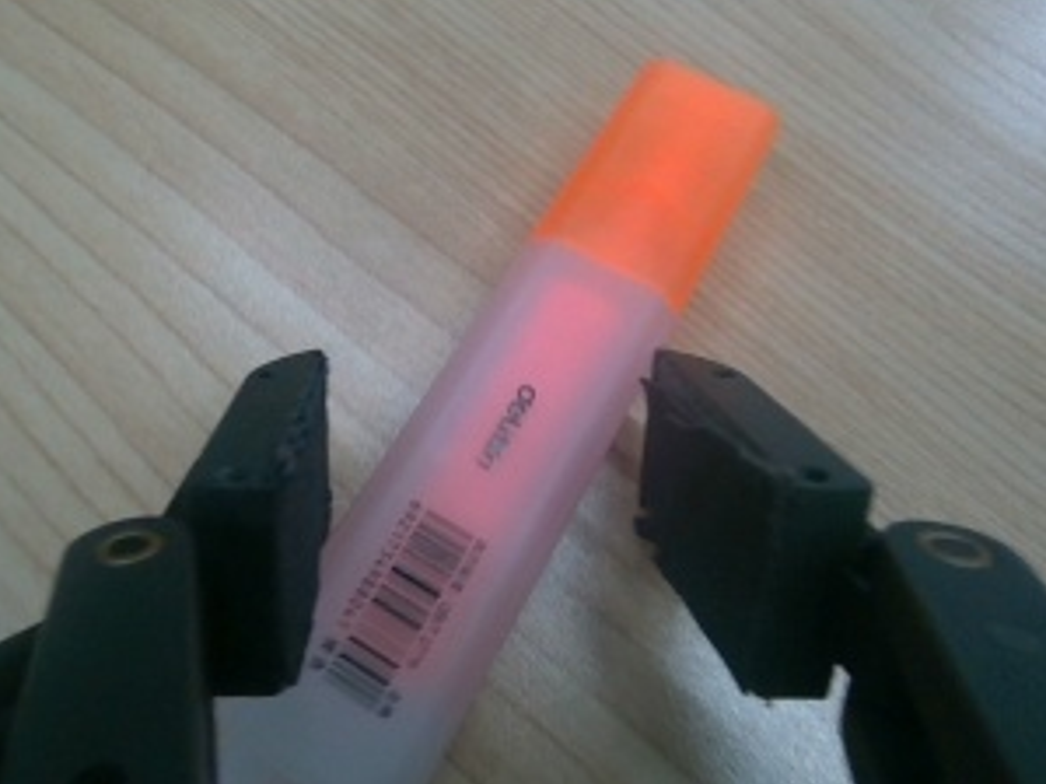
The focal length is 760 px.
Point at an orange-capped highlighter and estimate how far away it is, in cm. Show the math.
Pixel: (557, 383)
Endpoints: (424, 403), (581, 488)
Size in the image = √((581 − 424)² + (488 − 403)²) = 179 px
True size ≈ 2.3 cm
Depth = focal length × true size ÷ size in the image = 760 × 2.3 ÷ 179 = 9.8 cm
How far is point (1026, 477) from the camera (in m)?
0.110
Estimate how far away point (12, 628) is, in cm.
10.3
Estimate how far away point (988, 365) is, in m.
0.117
